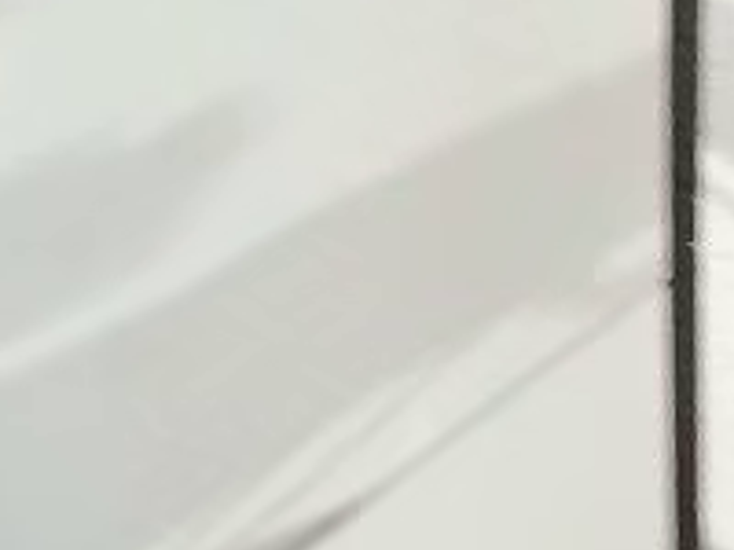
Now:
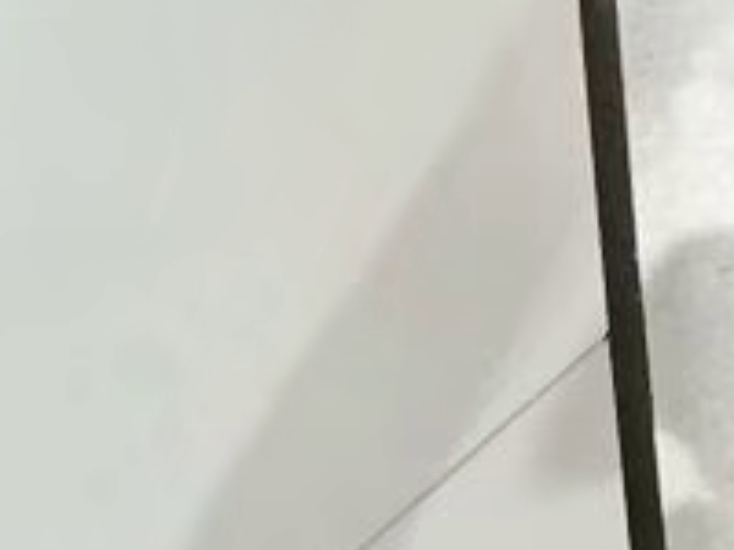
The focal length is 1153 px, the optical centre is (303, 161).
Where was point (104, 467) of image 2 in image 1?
[149, 355]
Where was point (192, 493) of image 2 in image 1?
[239, 394]
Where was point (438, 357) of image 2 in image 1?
[501, 282]
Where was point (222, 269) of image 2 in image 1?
[288, 157]
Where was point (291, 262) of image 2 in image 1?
[361, 159]
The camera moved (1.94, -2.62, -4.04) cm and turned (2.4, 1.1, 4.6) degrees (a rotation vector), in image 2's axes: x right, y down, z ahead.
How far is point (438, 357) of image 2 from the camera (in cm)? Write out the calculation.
Same point in image 1: (501, 282)
Lens distortion: small
With the camera's turn undone = (501, 282) rotated by (-2.4, -1.1, -4.6) degrees = (490, 315)
Shift in x = 490 − 438 = 52 px
Pixels from centre = 490 − 303 = 187 px
Depth = (focal length × move right − pixels from centre × move ahead) / shift = (1153 × 1.94 − 187 × (-4.04)) / 52 = (2236.82 − (-755.48)) / 52 = 2992.3 / 52 = 57.5 cm
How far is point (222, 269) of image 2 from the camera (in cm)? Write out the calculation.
Same point in image 1: (288, 157)
Lens distortion: small
With the camera's turn undone = (288, 157) rotated by (-2.4, -1.1, -4.6) degrees = (268, 207)
Shift in y = 207 − 269 = -62 px
Pixels from centre = 207 − 161 = 46 px
Depth = (focal length × move down − pixels from centre × move ahead) / shift = (1153 × (-2.62) − 46 × (-4.04)) / (-62) = (-3020.86 − (-185.84)) / (-62) = -2835.02 / (-62) = 45.7 cm
